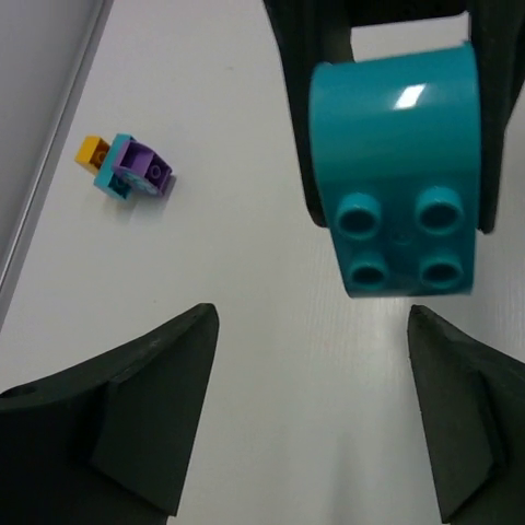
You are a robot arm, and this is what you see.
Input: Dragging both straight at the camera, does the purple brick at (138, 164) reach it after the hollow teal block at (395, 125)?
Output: yes
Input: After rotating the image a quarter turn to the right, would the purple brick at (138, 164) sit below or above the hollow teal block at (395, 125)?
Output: above
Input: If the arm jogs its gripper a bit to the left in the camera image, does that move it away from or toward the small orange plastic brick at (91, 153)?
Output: toward
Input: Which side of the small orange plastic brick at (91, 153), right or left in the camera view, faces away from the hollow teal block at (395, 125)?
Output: left
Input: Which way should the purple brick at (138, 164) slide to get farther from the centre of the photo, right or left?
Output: left
